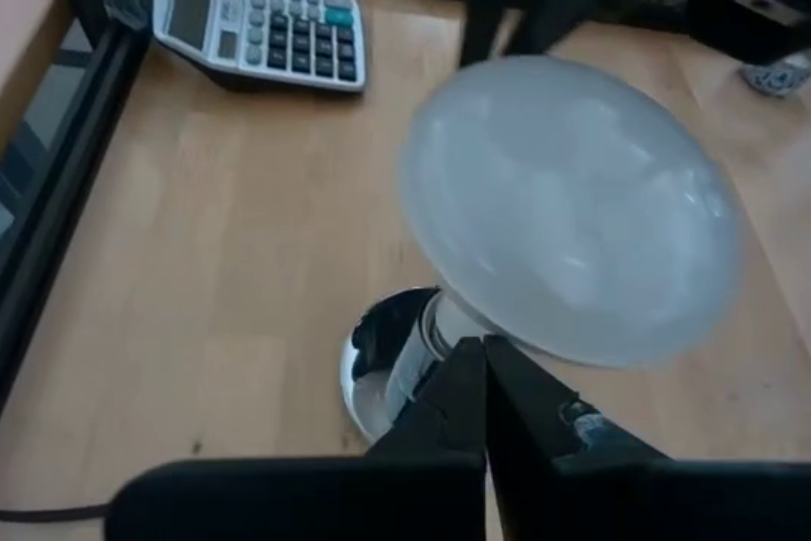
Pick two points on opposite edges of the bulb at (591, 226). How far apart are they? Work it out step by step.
Real span ≈ 8.7 cm
Edges: (428, 102), (714, 320)
Apparent span = √((714 − 428)² + (320 − 102)²) = 360 px
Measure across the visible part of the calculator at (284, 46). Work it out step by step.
Real span ≈ 14.2 cm
Edges: (164, 46), (364, 46)
Apparent span = 364 − 164 = 200 px
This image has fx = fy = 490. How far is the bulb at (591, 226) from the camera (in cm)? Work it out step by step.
Depth = focal length × real span ÷ apparent span = 490 × 8.7 ÷ 360 = 11.8 cm
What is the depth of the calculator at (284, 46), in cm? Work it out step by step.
Depth = focal length × real span ÷ apparent span = 490 × 14.2 ÷ 200 = 34.8 cm
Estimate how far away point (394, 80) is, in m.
0.389
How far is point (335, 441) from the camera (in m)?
0.245
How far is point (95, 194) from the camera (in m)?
0.289
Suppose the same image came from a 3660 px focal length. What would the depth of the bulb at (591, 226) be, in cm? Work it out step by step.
Depth = focal length × real span ÷ apparent span = 3660 × 8.7 ÷ 360 = 88.4 cm
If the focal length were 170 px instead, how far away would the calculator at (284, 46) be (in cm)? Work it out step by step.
Depth = focal length × real span ÷ apparent span = 170 × 14.2 ÷ 200 = 12.1 cm
